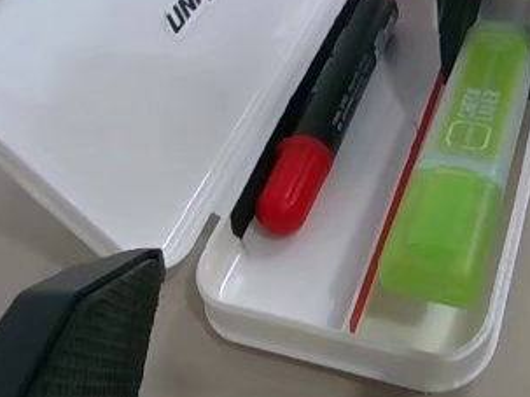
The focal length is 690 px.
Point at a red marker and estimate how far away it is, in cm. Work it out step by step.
Position in the image: (306, 153)
Endpoints: (307, 102), (348, 121)
Size in the image = √((348 − 307)² + (121 − 102)²) = 45 px
True size ≈ 1.6 cm
Distance from the camera = focal length × true size ÷ size in the image = 690 × 1.6 ÷ 45 = 24.5 cm
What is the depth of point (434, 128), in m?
0.222
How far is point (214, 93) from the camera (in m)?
0.236
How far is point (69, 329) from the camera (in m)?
0.071
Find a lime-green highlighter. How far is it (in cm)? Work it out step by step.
Position in the image: (443, 235)
Endpoints: (421, 151), (507, 173)
Size in the image = √((507 − 421)² + (173 − 151)²) = 89 px
True size ≈ 2.7 cm
Distance from the camera = focal length × true size ÷ size in the image = 690 × 2.7 ÷ 89 = 20.9 cm
